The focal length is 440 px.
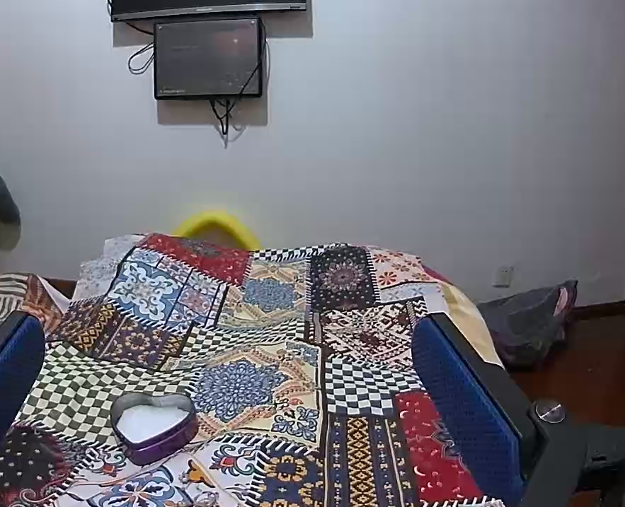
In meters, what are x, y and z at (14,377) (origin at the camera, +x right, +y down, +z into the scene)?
(-0.067, 0.032, 0.082)

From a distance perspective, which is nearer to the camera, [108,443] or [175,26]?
[108,443]

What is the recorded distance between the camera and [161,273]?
2.717 ft

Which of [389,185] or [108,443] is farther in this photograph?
[389,185]

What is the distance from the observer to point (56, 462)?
386 millimetres

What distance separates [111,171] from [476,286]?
1.58 m

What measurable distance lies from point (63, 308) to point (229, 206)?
2.519 feet

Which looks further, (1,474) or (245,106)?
(245,106)

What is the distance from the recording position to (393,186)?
1632 millimetres

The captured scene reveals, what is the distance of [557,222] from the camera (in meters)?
1.72

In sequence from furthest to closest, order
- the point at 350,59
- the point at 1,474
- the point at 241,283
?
the point at 350,59 → the point at 241,283 → the point at 1,474

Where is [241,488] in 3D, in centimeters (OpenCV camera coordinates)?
(-5.4, 21.9, 35.9)

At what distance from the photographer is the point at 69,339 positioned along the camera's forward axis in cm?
66.2

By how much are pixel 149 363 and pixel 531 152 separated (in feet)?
5.30

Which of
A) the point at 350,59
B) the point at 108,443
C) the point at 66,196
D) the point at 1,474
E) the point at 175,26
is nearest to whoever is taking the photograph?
the point at 1,474

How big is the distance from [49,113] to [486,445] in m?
1.86

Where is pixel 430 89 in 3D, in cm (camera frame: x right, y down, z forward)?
(46.2, -58.9, 151.5)

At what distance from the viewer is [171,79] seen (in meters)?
1.40

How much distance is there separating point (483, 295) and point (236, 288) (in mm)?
1289

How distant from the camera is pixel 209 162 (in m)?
1.57

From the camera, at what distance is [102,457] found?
0.41 meters

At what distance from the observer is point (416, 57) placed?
1475 mm

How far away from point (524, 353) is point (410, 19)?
4.257 ft
